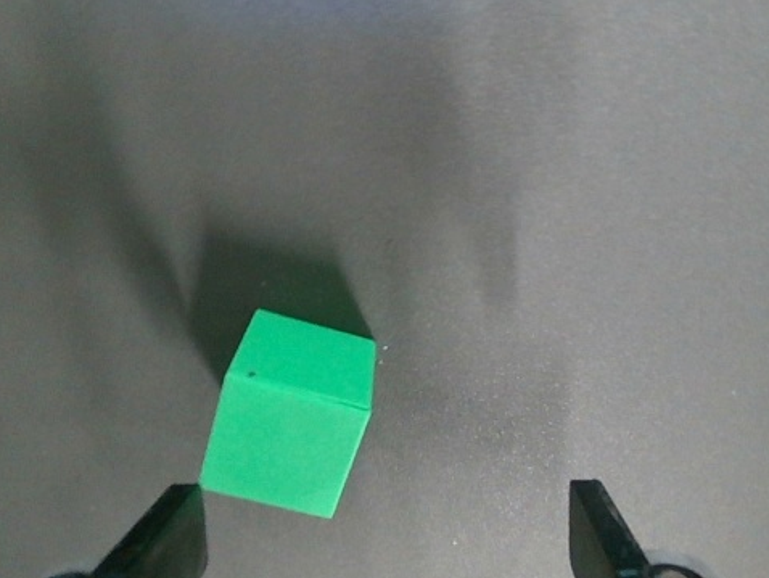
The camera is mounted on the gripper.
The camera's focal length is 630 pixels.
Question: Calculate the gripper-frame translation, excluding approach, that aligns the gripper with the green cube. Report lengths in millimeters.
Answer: Left: 19 mm, up: 39 mm

